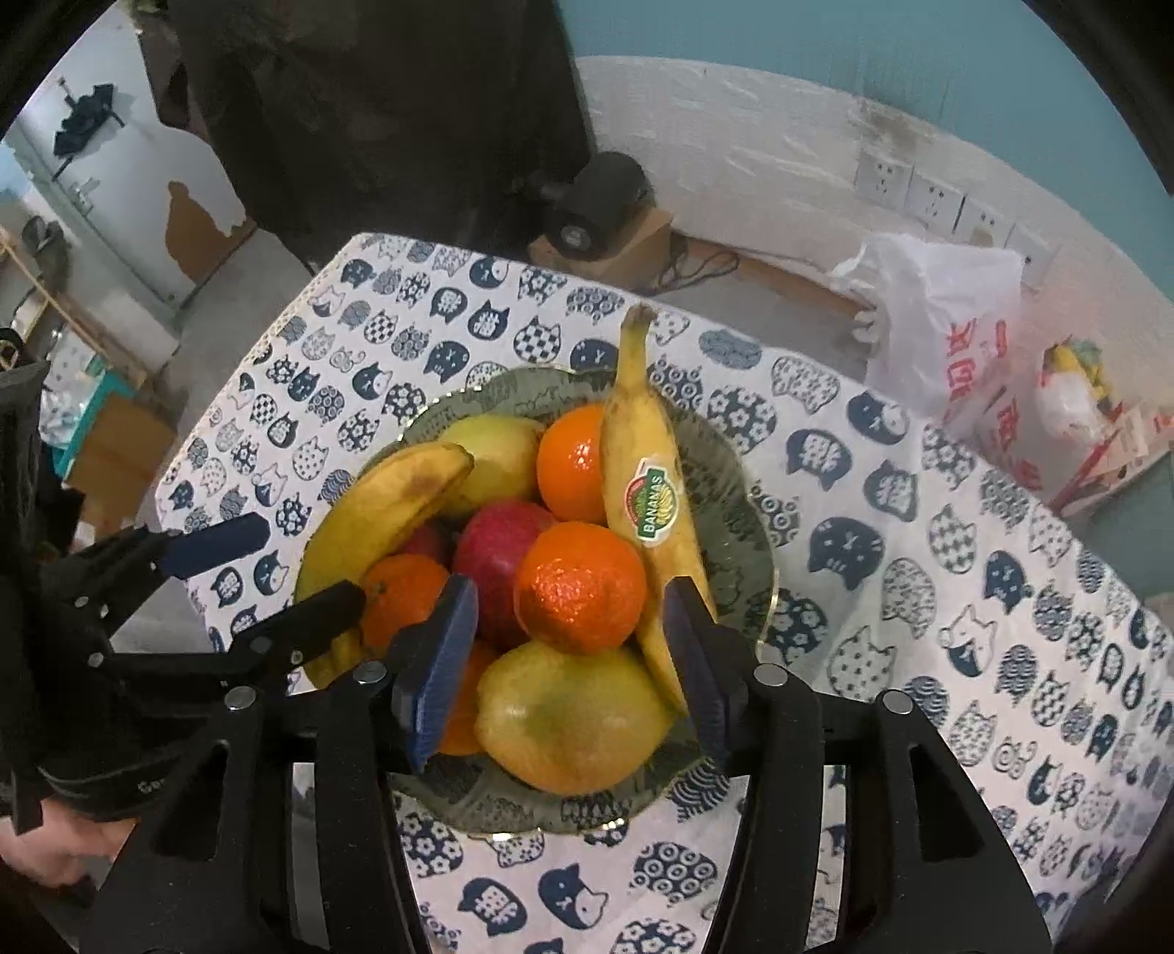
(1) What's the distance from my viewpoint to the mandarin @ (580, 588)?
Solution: About 14.5 cm
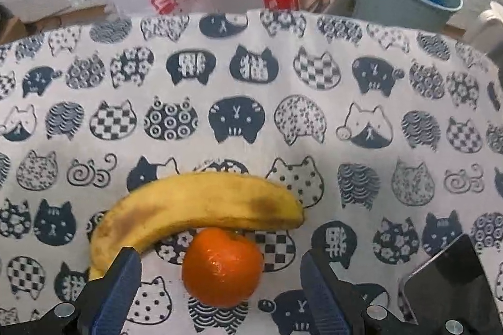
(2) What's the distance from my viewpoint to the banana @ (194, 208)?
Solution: About 16.8 cm
